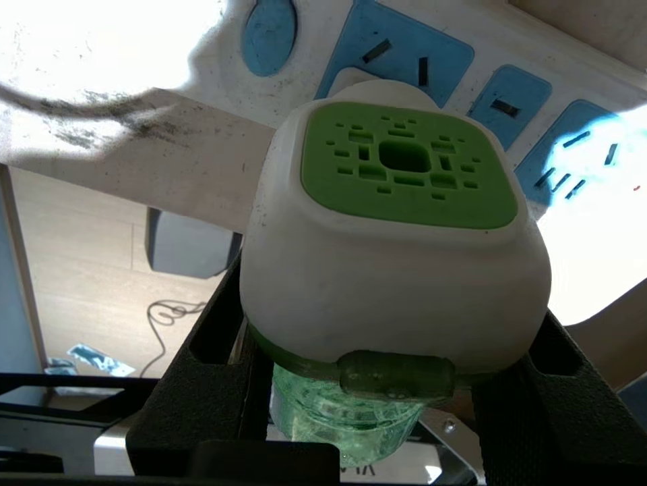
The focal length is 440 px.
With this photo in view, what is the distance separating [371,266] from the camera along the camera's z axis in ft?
0.237

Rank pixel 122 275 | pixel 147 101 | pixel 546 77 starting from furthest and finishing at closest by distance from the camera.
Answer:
pixel 122 275
pixel 147 101
pixel 546 77

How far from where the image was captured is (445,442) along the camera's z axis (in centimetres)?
38.3

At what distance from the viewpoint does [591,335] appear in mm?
1213

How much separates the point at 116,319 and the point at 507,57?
1.671 metres

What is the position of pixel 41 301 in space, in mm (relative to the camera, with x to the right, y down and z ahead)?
(-951, 198, 1497)

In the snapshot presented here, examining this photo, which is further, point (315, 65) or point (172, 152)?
point (172, 152)

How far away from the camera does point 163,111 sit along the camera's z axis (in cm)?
16.5

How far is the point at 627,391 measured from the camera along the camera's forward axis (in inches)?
42.84

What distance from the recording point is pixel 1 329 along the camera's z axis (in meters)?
1.326

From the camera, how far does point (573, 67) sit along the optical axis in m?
0.131

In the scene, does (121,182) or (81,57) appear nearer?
(81,57)

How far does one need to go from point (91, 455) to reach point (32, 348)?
1546 mm

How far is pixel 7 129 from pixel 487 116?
176 millimetres

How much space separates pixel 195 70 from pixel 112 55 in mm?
28

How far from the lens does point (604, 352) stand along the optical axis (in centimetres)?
116.9

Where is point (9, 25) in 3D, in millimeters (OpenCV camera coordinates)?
(-101, -70, 143)

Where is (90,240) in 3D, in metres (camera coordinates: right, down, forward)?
(-0.674, -0.006, 1.288)

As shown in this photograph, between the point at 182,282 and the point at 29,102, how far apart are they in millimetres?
1312

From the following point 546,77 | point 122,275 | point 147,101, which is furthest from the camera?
point 122,275

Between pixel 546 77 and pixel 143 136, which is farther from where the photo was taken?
pixel 143 136

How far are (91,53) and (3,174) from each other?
1.225 metres

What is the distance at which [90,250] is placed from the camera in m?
1.315
